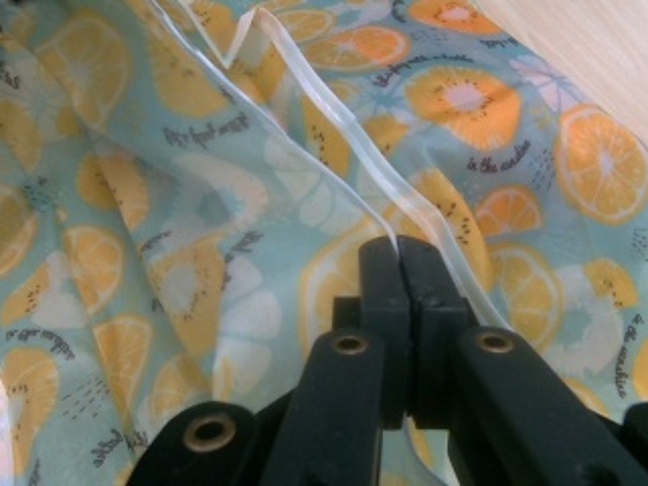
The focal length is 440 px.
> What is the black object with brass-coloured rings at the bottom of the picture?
It is a gripper with two jaws.
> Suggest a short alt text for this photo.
Gripper pinching the edge of fruit-print material
> Can you tell how far the cloth seen at (371, 217) is from the camera, in centimeters?
11.7 centimeters
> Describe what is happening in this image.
A black two-fingered gripper is closed around the pale edge of a thin, see-through item printed with fruit. The item is spread in loose folds over a light wood-look surface, which shows in the upper right corner.
